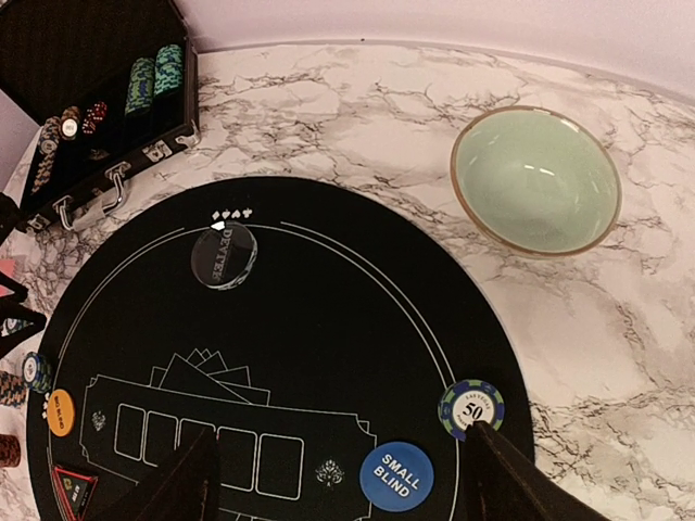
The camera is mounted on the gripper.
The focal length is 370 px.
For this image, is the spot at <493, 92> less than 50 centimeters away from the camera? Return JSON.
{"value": true}
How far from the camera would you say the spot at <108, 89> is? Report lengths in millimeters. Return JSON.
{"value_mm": 453}
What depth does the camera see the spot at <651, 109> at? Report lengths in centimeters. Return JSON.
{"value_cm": 28.2}
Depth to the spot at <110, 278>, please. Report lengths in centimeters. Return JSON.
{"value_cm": 33.5}
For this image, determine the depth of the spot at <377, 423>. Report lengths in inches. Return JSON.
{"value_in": 9.2}
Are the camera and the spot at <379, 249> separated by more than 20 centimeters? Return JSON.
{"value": true}
